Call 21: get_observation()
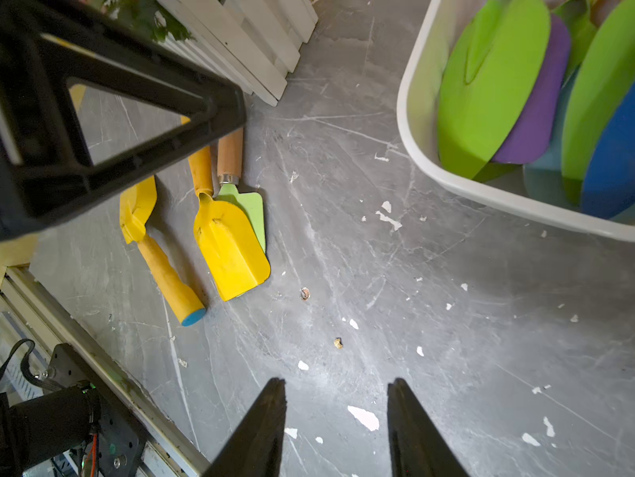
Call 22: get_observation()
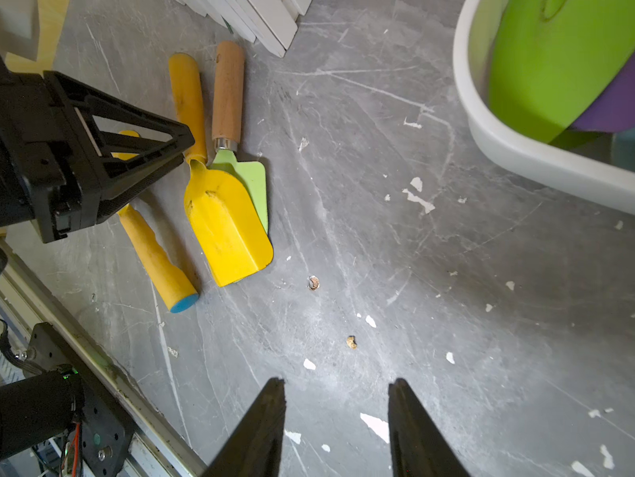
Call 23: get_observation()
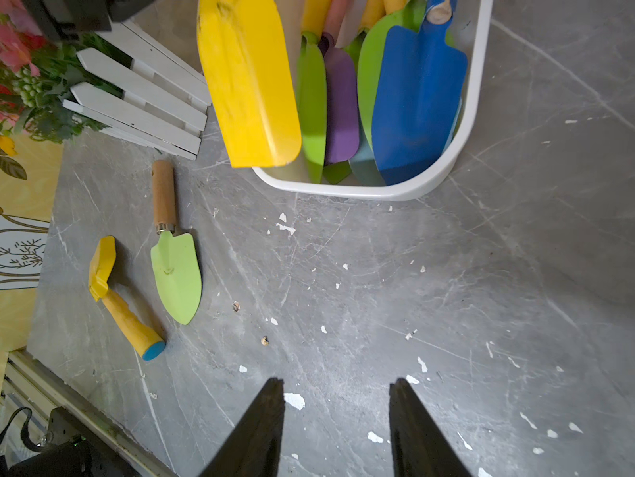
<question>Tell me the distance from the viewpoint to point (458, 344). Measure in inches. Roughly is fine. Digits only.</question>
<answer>7</answer>
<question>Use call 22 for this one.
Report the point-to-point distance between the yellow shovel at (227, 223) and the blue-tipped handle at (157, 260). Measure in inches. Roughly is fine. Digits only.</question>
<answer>3</answer>
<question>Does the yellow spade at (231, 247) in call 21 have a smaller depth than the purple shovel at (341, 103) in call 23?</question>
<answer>No.</answer>
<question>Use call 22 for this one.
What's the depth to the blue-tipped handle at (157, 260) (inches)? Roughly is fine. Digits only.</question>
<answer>10</answer>
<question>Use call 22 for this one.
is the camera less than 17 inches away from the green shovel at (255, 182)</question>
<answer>Yes.</answer>
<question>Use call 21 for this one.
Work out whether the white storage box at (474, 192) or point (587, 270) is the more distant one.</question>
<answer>point (587, 270)</answer>
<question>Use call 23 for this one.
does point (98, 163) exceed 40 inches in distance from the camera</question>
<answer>No.</answer>
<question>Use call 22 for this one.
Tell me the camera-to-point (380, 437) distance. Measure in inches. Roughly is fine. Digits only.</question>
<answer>7</answer>
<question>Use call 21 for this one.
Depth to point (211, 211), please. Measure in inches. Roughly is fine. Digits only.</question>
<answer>10</answer>
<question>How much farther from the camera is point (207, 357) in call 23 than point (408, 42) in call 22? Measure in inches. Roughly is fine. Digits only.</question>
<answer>5</answer>
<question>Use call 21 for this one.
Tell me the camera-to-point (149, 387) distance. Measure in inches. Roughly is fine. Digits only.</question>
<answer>13</answer>
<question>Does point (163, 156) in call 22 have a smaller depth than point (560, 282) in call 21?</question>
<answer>No.</answer>
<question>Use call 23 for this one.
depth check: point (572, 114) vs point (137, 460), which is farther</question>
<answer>point (137, 460)</answer>
